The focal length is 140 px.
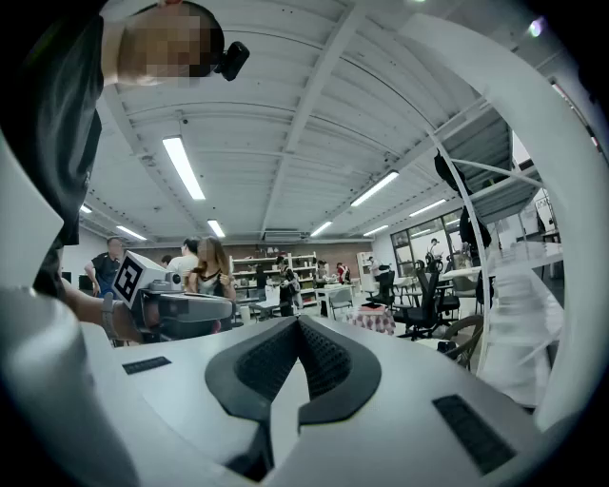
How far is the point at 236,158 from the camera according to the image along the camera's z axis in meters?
1.793

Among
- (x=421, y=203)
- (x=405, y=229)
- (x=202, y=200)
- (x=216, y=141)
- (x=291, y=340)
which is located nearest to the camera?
(x=291, y=340)

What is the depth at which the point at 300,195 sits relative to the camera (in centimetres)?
291.0

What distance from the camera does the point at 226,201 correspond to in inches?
107.27

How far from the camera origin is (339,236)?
4543 millimetres

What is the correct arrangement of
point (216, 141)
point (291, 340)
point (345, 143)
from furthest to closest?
1. point (345, 143)
2. point (216, 141)
3. point (291, 340)

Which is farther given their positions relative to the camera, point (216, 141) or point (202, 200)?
point (202, 200)

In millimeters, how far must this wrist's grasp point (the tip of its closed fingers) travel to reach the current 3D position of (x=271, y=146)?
2156

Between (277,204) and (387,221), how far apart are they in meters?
3.419

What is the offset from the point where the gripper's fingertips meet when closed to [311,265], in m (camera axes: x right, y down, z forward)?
(0.267, 0.596, 4.315)

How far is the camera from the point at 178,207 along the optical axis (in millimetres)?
2409

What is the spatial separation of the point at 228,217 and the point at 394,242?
5.000m

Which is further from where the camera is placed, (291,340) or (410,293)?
(410,293)

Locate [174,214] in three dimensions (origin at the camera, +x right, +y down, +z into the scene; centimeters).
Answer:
(-302.6, -72.0, 268.9)

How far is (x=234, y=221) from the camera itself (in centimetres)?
353.5

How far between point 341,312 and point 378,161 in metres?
2.930

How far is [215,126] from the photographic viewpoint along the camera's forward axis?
1254mm

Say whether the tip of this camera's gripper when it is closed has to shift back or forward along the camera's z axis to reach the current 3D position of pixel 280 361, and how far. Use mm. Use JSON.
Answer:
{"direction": "back", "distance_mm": 25}

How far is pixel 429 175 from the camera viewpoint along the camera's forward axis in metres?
2.289

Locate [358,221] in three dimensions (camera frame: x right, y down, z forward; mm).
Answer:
(1763, -766, 4411)

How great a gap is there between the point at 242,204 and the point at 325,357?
10.836 feet

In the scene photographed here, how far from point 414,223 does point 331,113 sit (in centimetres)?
419.8

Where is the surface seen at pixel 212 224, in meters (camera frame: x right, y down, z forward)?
(-2.077, -0.483, 2.973)

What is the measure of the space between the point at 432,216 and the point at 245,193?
16.968 ft

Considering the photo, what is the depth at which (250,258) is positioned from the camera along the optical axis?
162.94 inches

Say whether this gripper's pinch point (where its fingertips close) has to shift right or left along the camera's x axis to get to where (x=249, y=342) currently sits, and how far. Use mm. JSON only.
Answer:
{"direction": "left", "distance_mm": 22}

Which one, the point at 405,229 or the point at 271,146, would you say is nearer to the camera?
the point at 271,146
